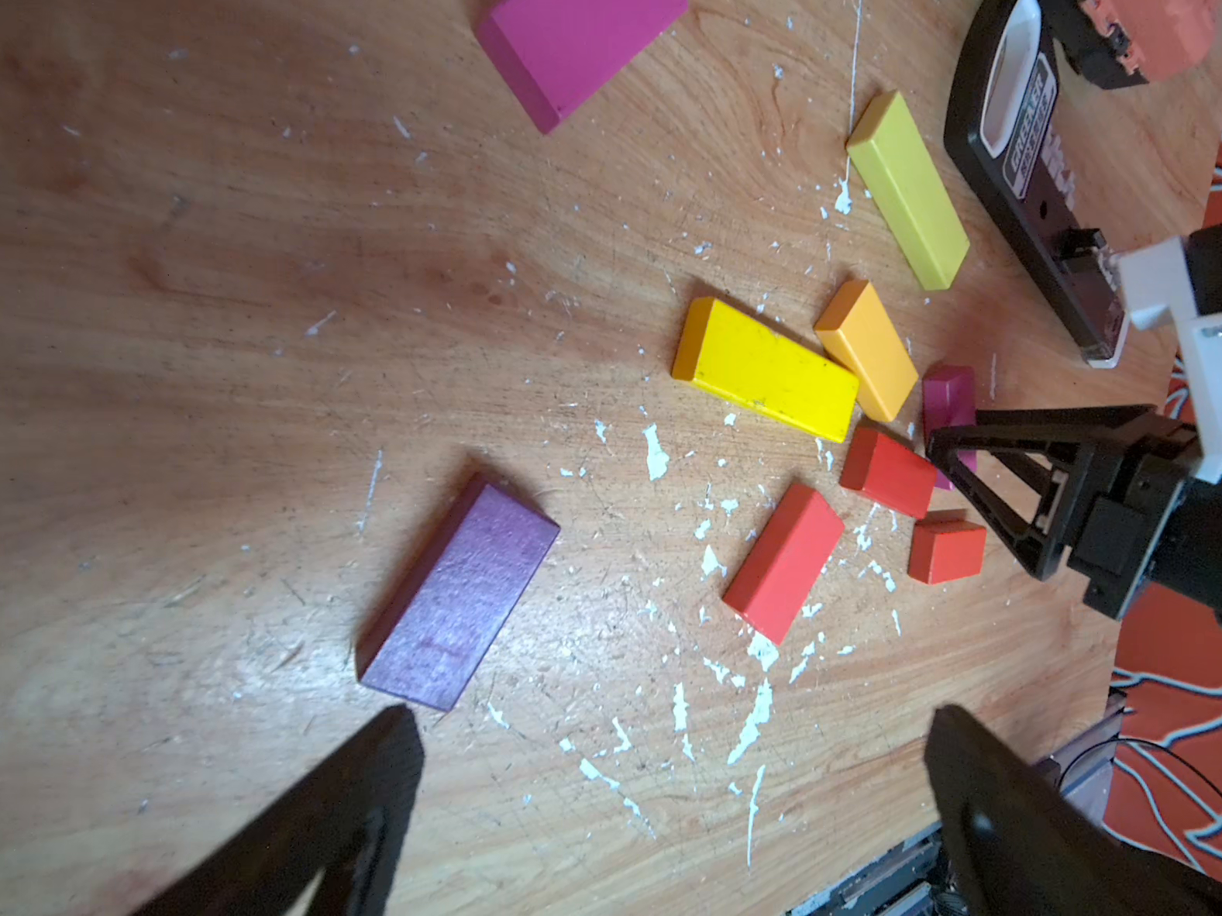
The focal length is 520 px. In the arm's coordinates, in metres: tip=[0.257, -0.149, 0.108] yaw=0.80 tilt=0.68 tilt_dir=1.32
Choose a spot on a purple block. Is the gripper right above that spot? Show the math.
Purple block: pixel (457, 597)
Where the gripper would land: (523, 581)
Error right in the picture ≈ -0.019 m
Error up in the picture ≈ 0.000 m
Picture right, in the arm's axes = (cos(yaw), sin(yaw)) = (cos(0.80), sin(0.80)) = (0.697, 0.717)
Picture up, in the arm's axes = (-sin(yaw), cos(yaw)) = (-0.717, 0.697)
Move = error right × picture right + error up × picture up = -0.019 × (0.697, 0.717) + 0.000 × (-0.717, 0.697) = (-0.013, -0.014) m
Target = tip + move = (0.257, -0.149) + (-0.013, -0.014) = (0.244, -0.163) m
Length of the move = √((-0.013)² + (-0.014)²) = 0.019 m
Lined up (within 0.02 m)? 0.019 < 0.02, so yes
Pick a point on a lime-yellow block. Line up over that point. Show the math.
Lime-yellow block: pixel (908, 191)
Where the gripper would land: (523, 581)
Error right in the picture ≈ 0.183 m
Error up in the picture ≈ 0.132 m
Picture right, in the arm's axes = (cos(yaw), sin(yaw)) = (cos(0.80), sin(0.80)) = (0.697, 0.717)
Picture up, in the arm's axes = (-sin(yaw), cos(yaw)) = (-0.717, 0.697)
Move = error right × picture right + error up × picture up = 0.183 × (0.697, 0.717) + 0.132 × (-0.717, 0.697) = (0.033, 0.223) m
Target = tip + move = (0.257, -0.149) + (0.033, 0.223) = (0.290, 0.074) m
Length of the move = √(0.033² + 0.223²) = 0.225 m
Lined up already (within 0.02 m)? 0.225 ≥ 0.02, so no
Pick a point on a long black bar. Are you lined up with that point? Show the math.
Long black bar: pixel (1021, 188)
Where the gripper would land: (523, 581)
Error right in the picture ≈ 0.288 m
Error up in the picture ≈ 0.149 m
Picture right, in the arm's axes = (cos(yaw), sin(yaw)) = (cos(0.80), sin(0.80)) = (0.697, 0.717)
Picture up, in the arm's axes = (-sin(yaw), cos(yaw)) = (-0.717, 0.697)
Move = error right × picture right + error up × picture up = 0.288 × (0.697, 0.717) + 0.149 × (-0.717, 0.697) = (0.094, 0.310) m
Target = tip + move = (0.257, -0.149) + (0.094, 0.310) = (0.351, 0.161) m
Length of the move = √(0.094² + 0.310²) = 0.324 m
Lined up (within 0.02 m)? 0.324 ≥ 0.02, so no
